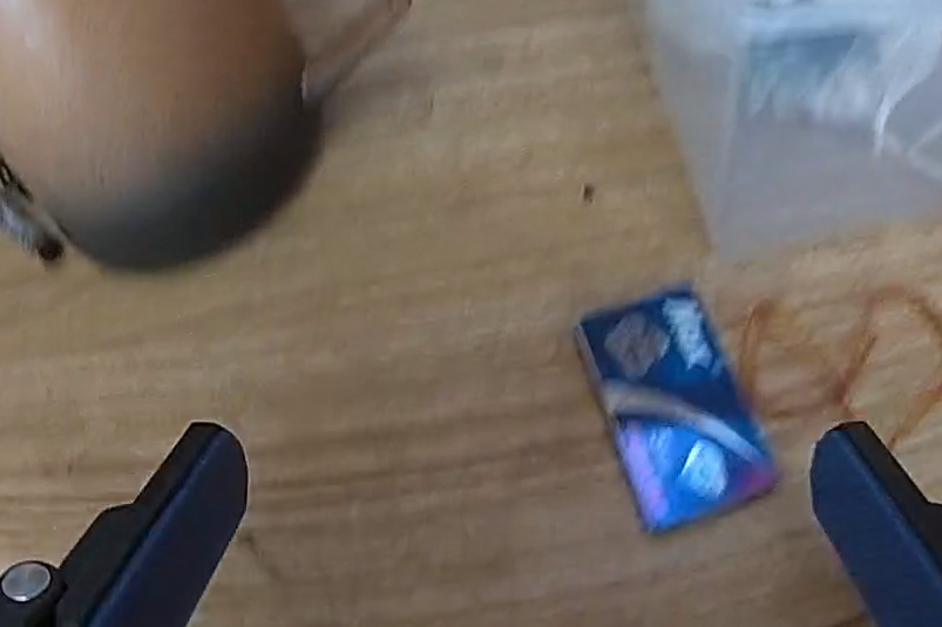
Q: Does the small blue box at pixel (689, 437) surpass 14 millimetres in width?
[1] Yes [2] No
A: [1] Yes
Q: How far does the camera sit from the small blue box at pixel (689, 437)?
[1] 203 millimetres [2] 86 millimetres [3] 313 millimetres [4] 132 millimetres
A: [4] 132 millimetres
